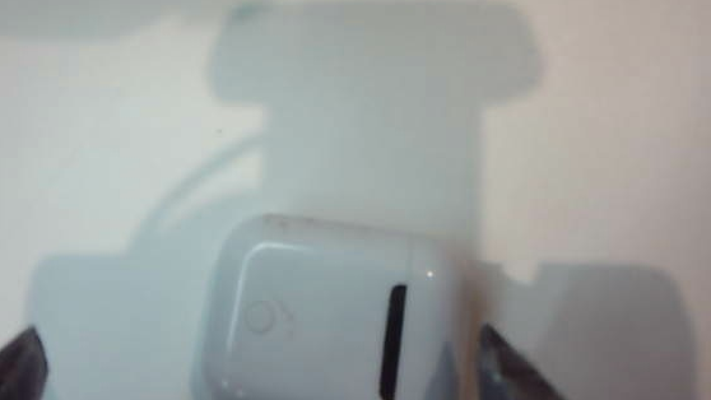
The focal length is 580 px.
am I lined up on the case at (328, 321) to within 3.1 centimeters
Yes.
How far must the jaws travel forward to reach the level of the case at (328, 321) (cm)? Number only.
1.5
